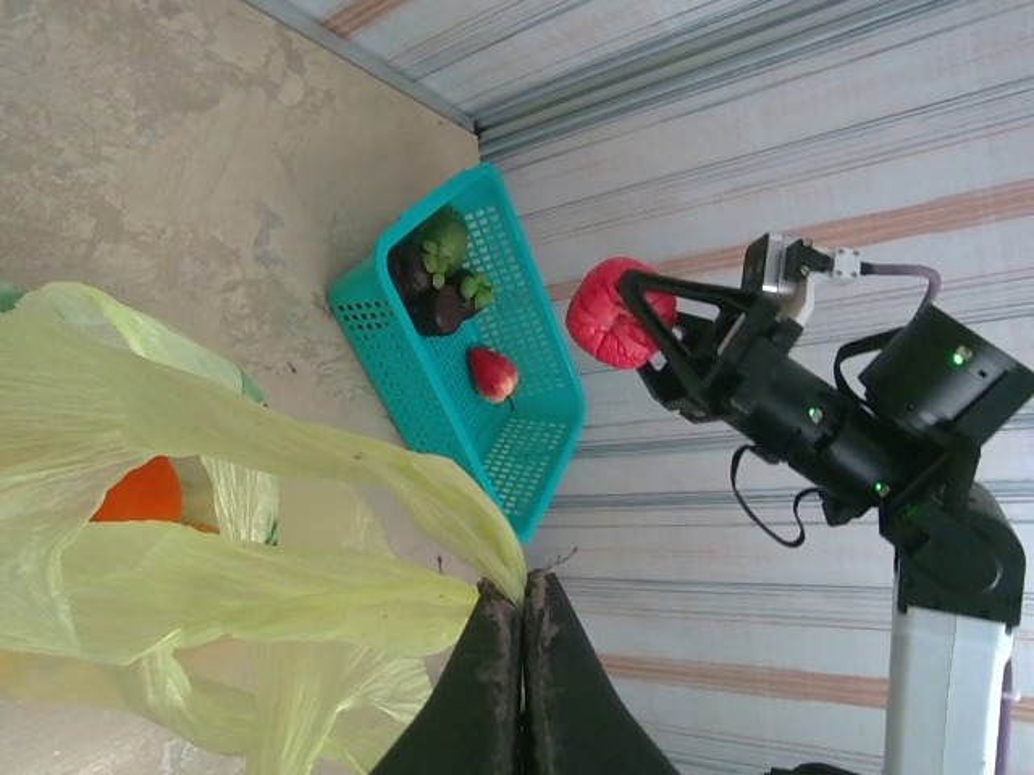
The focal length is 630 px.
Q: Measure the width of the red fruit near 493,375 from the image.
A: about 68 millimeters
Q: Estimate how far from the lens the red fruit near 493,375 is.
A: about 773 millimeters
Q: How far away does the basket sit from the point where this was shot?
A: about 796 millimeters
